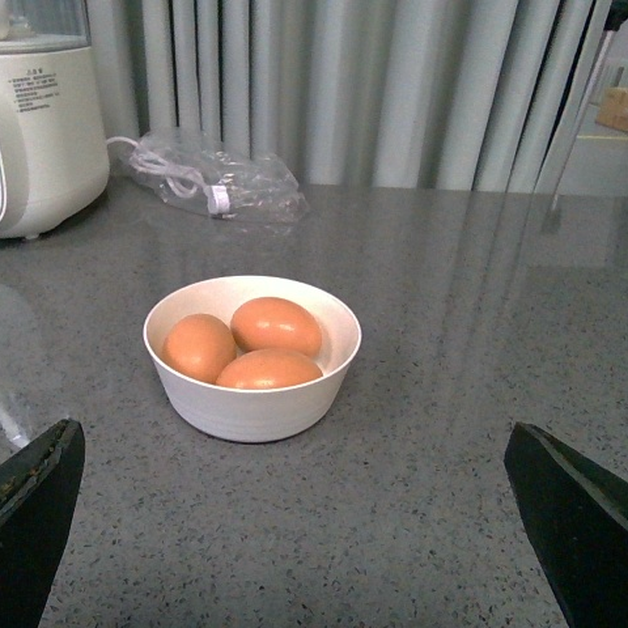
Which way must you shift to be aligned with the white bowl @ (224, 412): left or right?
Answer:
left
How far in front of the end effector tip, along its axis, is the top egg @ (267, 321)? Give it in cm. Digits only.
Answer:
19.0
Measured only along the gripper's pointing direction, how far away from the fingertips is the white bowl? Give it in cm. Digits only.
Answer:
12.1
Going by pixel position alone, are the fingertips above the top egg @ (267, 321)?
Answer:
no
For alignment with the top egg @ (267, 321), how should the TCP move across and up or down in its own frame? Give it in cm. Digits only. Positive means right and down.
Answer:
(0.5, 8.4)
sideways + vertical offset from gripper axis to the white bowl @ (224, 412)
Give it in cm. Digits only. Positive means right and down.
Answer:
(-1.8, 9.6)
